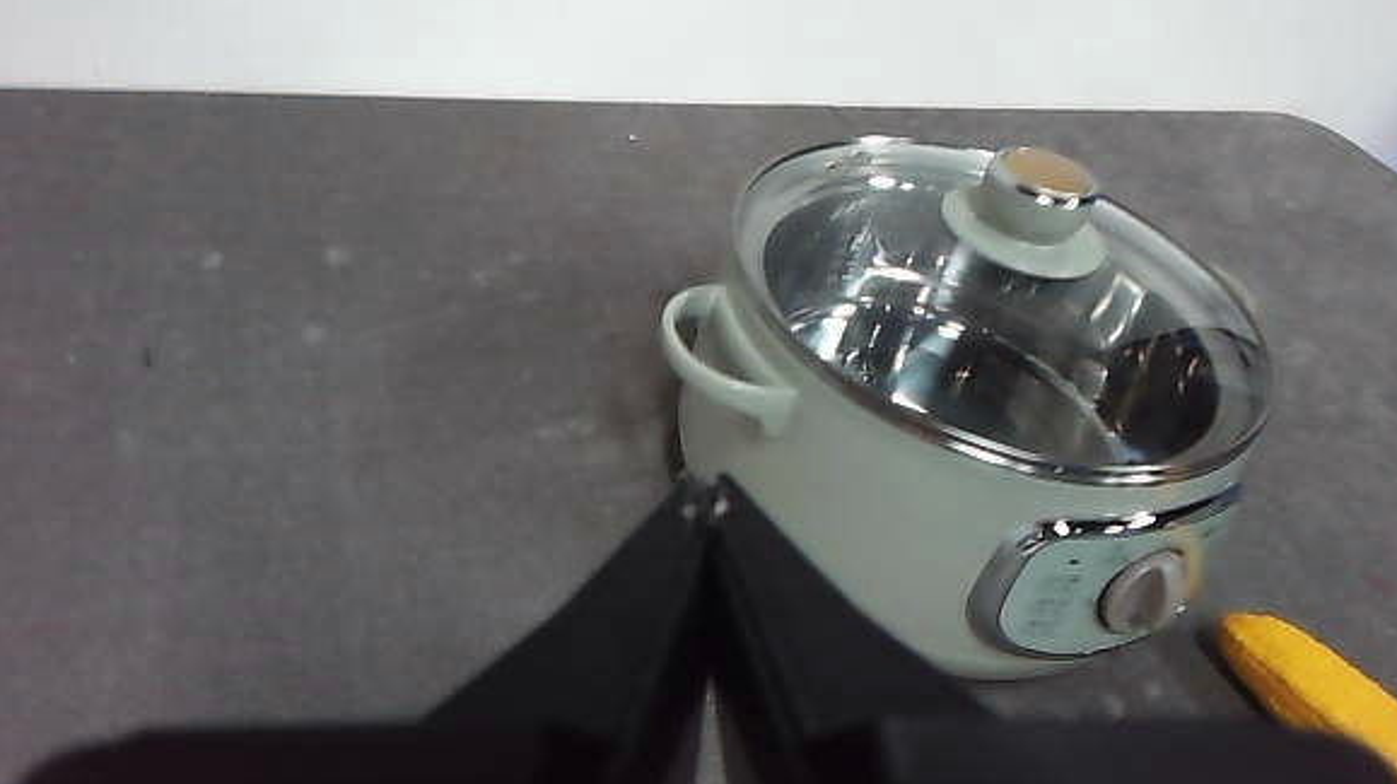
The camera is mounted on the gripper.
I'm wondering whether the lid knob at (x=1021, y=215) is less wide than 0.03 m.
no
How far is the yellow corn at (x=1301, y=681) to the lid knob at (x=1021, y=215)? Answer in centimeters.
Straight line: 23.9 cm.
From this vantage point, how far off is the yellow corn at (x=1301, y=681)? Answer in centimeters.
The camera is 47.4 cm from the yellow corn at (x=1301, y=681).
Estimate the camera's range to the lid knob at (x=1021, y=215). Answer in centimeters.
Maybe 44.0 cm.
